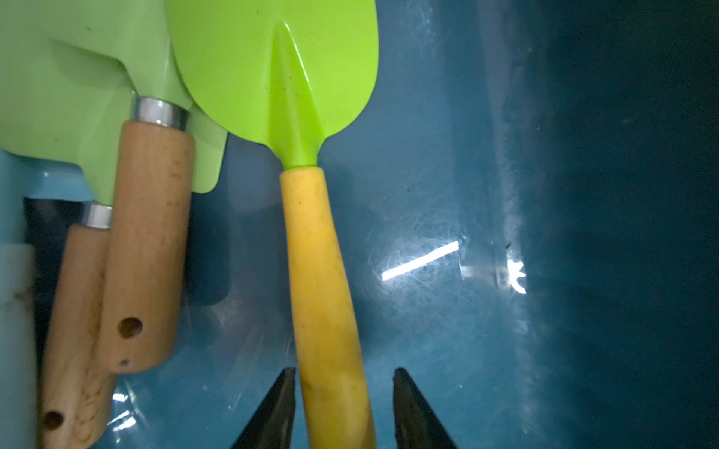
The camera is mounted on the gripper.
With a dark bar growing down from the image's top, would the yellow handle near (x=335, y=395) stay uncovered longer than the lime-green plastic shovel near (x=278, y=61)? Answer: Yes
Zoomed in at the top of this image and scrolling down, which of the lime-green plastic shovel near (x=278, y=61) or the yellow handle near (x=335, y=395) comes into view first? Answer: The lime-green plastic shovel
